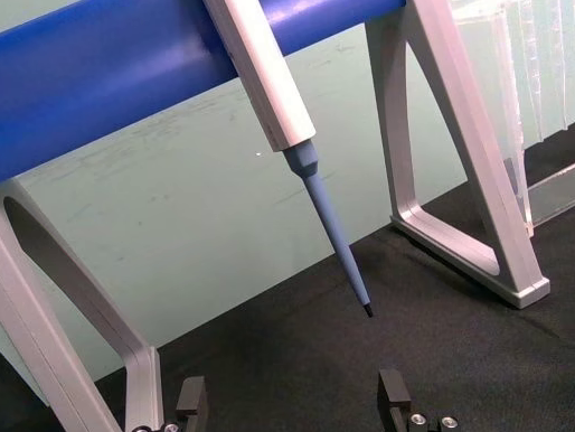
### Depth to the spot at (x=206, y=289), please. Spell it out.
Seven hundred eighteen millimetres

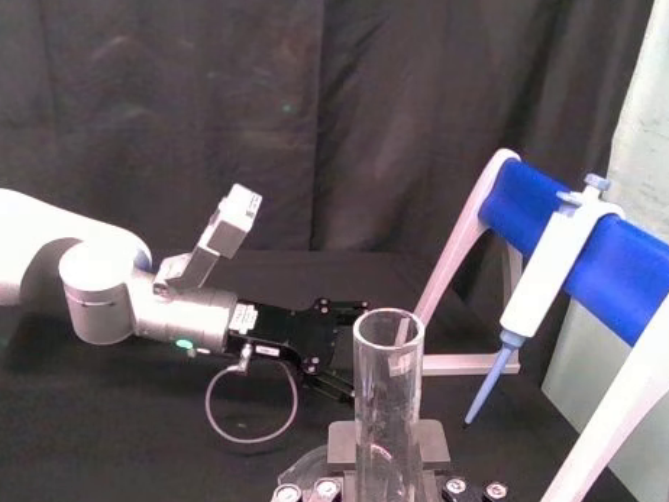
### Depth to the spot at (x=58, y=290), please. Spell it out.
Five hundred thirty millimetres

